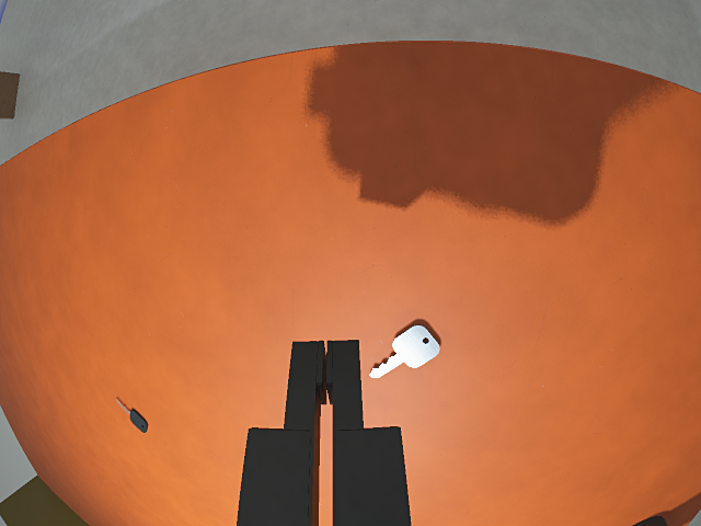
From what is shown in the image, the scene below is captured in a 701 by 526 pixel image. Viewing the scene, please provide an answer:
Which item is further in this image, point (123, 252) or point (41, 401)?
point (41, 401)

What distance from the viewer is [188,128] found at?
19.6 cm

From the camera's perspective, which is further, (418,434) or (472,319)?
(418,434)

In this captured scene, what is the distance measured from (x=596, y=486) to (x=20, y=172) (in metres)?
0.740

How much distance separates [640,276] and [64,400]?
69.7cm

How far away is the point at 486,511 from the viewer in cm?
20.5

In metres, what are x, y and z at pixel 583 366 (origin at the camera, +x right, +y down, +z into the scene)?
(0.149, 0.066, 0.166)

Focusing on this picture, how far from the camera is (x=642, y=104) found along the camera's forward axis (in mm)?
125

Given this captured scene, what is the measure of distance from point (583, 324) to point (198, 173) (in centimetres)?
26.6

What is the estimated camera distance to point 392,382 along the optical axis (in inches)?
7.81

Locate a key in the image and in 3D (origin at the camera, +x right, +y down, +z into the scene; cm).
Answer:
(410,350), at (3.5, 5.1, 18.7)

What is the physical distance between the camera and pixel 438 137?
163mm

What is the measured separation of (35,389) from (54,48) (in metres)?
2.490

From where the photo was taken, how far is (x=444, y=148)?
6.42 inches

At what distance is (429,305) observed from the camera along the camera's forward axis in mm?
183

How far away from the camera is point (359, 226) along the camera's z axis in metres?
0.183

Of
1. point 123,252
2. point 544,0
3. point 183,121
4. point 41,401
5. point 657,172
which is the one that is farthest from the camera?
point 544,0

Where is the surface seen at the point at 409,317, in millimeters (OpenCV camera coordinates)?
(34, 32, 187)
